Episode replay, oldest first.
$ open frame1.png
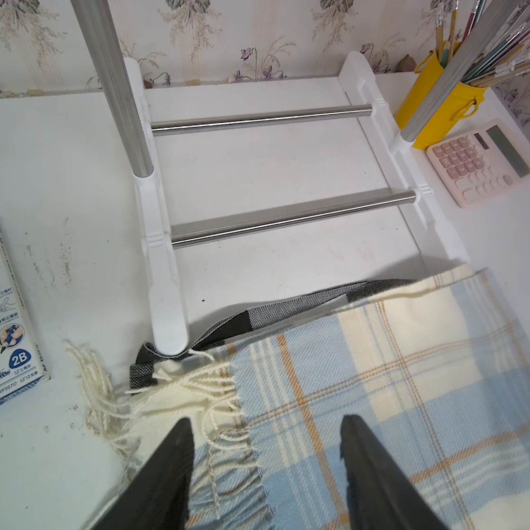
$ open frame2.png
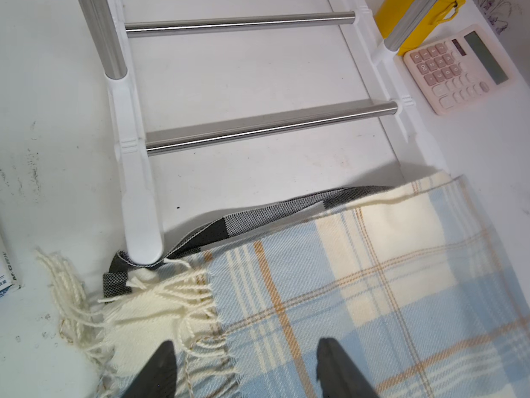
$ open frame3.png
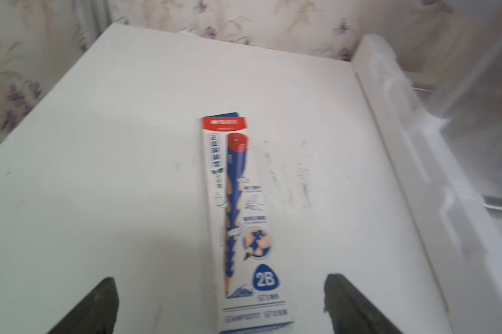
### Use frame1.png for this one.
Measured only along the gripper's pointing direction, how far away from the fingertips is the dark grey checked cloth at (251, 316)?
0.218 m

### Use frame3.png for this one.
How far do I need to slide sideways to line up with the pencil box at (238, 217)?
Right: 0.011 m

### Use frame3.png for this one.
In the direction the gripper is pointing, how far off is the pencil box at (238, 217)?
0.088 m

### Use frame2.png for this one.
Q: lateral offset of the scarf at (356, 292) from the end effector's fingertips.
Right: 0.115 m

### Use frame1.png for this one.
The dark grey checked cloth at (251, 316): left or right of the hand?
Left

